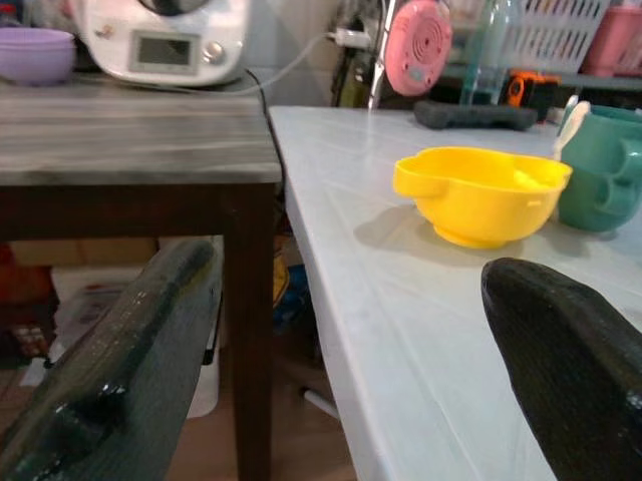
Prompt: Tell which is farther away: point (x=239, y=165) or the pale handle near (x=574, y=120).
Response: point (x=239, y=165)

Prompt: does point (x=347, y=43) exceed 40cm in distance from the camera
Yes or no?
Response: yes

Prompt: Need the farther of point (x=577, y=225) and point (x=355, y=174) from the camera.
Response: point (x=355, y=174)

